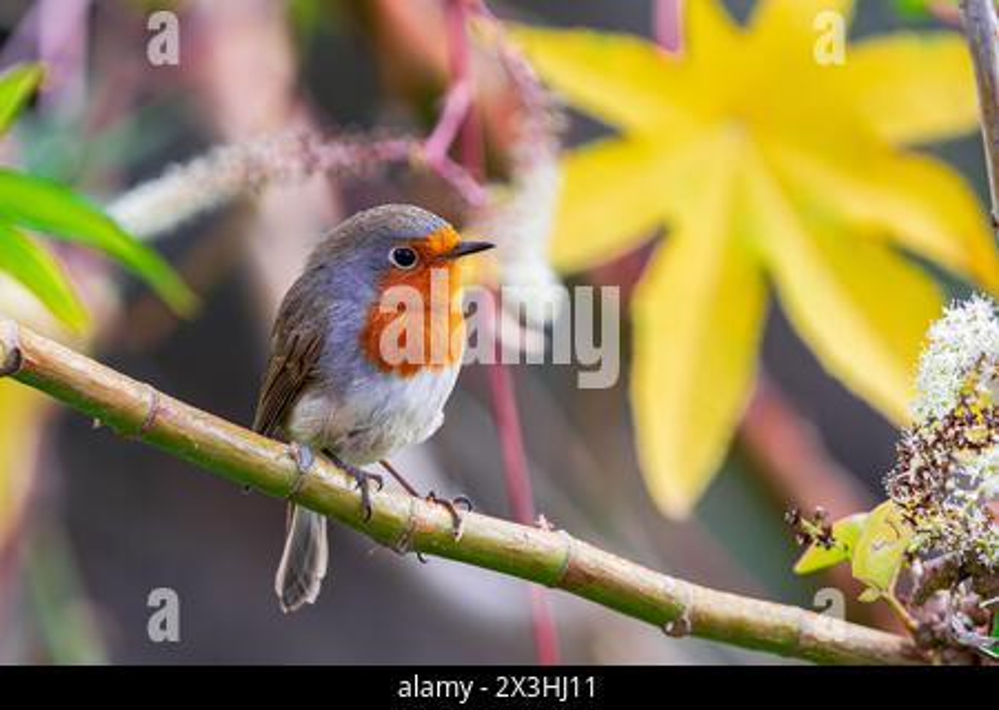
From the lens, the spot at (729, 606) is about 593 mm away.
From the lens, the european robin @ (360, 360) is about 716 mm away.
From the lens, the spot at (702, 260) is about 776 mm away.
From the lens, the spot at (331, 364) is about 719 mm away.
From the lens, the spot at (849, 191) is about 780 mm away.
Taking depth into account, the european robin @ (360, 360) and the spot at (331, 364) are 10 mm apart.
